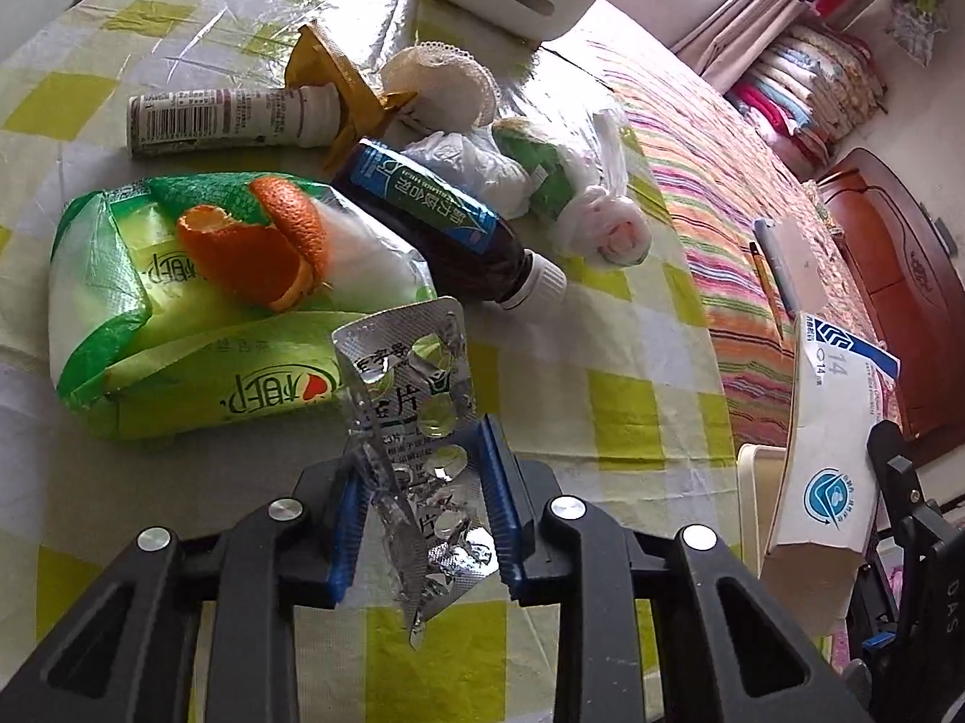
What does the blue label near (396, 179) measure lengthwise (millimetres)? 61 mm.
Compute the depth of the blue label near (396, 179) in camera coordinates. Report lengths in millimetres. 163 mm.
